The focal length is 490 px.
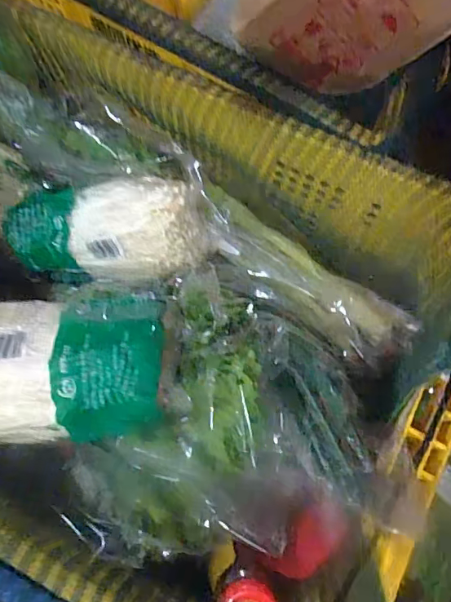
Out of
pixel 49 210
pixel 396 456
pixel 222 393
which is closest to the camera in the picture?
pixel 396 456

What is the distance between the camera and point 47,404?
1.110ft

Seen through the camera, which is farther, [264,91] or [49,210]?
[49,210]

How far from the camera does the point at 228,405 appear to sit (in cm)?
36.8

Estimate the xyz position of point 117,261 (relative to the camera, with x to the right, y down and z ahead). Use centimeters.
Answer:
(-10.1, -3.7, 45.3)

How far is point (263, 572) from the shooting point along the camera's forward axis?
35.6cm

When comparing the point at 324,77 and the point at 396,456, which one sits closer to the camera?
the point at 396,456

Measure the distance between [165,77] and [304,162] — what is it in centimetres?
14.3

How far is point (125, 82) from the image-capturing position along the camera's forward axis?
439 millimetres

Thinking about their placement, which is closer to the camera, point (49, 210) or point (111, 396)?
point (111, 396)

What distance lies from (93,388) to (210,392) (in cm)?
8.7

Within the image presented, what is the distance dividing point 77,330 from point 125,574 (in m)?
0.166

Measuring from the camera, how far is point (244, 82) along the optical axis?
0.423 metres

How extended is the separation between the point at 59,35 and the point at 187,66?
11.7 centimetres

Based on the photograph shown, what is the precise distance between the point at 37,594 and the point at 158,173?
13.50 inches

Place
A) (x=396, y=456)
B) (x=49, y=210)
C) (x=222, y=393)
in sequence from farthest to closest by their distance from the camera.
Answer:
(x=49, y=210) → (x=222, y=393) → (x=396, y=456)

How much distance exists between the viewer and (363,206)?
0.437 meters

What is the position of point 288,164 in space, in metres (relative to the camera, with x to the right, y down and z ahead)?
(0.057, -0.123, 0.441)

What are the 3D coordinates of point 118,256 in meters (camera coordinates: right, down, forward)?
(-0.099, -0.041, 0.449)

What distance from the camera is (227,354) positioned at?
37.7cm

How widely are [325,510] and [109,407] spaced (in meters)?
0.174

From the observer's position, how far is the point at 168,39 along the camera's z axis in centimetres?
44.4

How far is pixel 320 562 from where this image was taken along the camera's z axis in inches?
13.63
